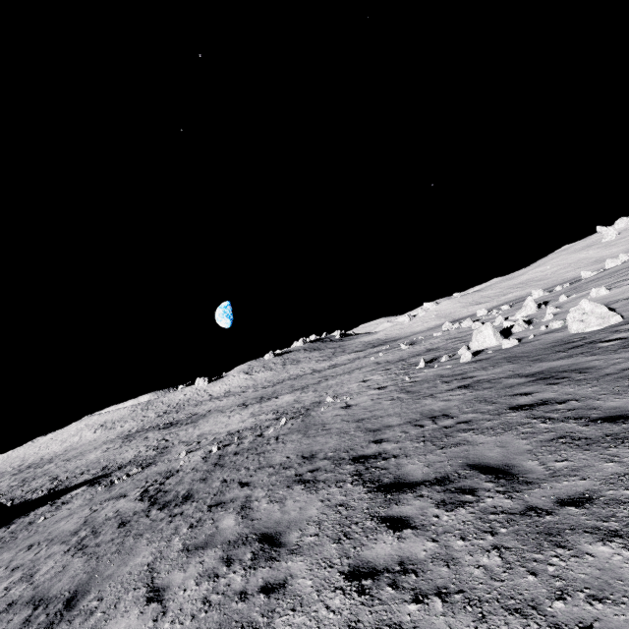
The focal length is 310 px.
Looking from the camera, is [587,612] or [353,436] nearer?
[587,612]

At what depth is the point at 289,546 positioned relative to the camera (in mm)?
5180

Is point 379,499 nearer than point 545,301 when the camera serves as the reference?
Yes

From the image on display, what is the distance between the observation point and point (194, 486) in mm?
11172

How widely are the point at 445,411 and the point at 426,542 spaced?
5799mm

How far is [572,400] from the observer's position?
697 centimetres

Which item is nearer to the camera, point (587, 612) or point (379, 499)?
point (587, 612)

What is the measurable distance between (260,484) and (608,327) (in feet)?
46.2

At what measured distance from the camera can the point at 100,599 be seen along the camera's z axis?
18.6ft

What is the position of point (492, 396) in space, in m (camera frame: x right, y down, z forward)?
(5.22, 2.40, 9.21)

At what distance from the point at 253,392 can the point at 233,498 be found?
152ft

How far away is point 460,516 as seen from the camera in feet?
14.5

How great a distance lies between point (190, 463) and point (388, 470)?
496 inches

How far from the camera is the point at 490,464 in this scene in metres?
5.52

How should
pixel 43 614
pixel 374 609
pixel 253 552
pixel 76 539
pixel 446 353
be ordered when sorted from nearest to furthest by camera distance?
1. pixel 374 609
2. pixel 253 552
3. pixel 43 614
4. pixel 76 539
5. pixel 446 353

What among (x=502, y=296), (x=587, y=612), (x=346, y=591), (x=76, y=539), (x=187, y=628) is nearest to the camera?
(x=587, y=612)

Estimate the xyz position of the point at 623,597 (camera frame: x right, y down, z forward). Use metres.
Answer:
(2.61, 2.39, 2.66)

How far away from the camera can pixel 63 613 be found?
5629mm

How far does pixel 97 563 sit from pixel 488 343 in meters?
19.2

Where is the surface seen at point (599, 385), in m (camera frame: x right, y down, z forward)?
(6.56, 1.64, 7.25)

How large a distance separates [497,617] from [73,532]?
13760 mm

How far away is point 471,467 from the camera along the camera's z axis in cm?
566

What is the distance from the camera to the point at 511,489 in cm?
461
